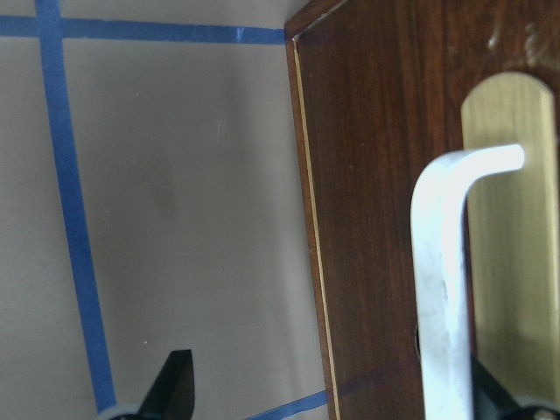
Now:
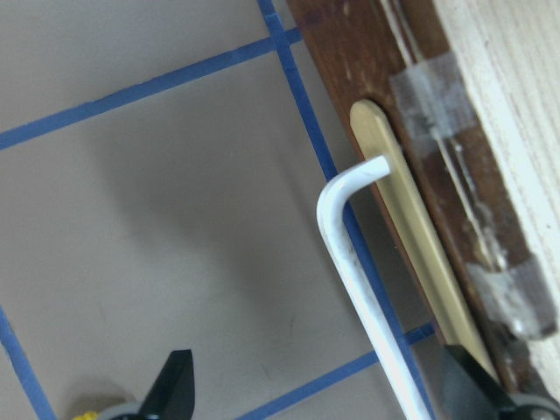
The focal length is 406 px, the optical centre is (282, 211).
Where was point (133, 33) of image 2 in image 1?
out of view
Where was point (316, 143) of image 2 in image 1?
[66, 180]
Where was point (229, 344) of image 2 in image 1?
out of view
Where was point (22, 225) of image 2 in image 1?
out of view
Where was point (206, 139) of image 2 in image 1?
out of view
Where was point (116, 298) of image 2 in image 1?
out of view
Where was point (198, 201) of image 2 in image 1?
out of view
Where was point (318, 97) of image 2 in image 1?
[87, 119]
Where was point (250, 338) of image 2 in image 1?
out of view
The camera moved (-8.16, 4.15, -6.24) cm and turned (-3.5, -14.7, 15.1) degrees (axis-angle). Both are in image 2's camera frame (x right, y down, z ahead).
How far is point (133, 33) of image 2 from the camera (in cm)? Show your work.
Match in image 1: out of view, so can't triangulate
Depth ≈ 26.7 cm
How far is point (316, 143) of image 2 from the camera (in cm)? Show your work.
Match in image 1: (66, 180)
Lens distortion: small
With the camera's turn undone = (66, 180) rotated by (3.5, 14.7, -15.1) degrees = (181, 199)
Parallax in x = 181 - 316 = -135 px
Pixels from centre = 181 - 282 = -101 px
Depth = (focal length * move right - pixels from centre * move ahead) / parallax = (406 * (-8.16) - (-101) * (-6.24)) / (-135) = (-3312.96 - 630.24) / (-135) = -3943.2 / (-135) = 29.2 cm
